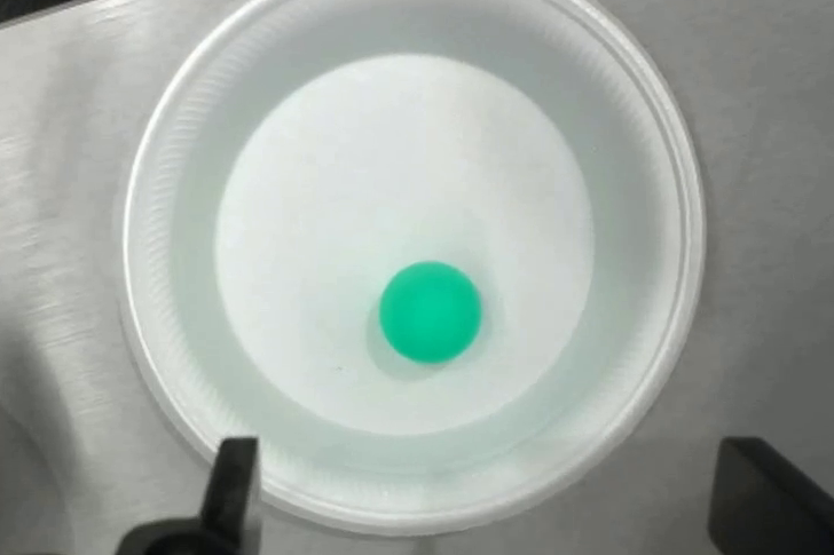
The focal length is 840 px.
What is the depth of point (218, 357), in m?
0.346
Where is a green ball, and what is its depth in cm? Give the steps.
Location: (431, 314)
Endpoints: (379, 312), (481, 312)
Apparent span = 481 − 379 = 102 px
Physical span ≈ 3.8 cm
Depth = focal length × physical span / apparent span = 840 × 3.8 / 102 = 31.3 cm
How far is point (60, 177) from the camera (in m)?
0.345
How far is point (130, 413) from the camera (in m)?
0.361
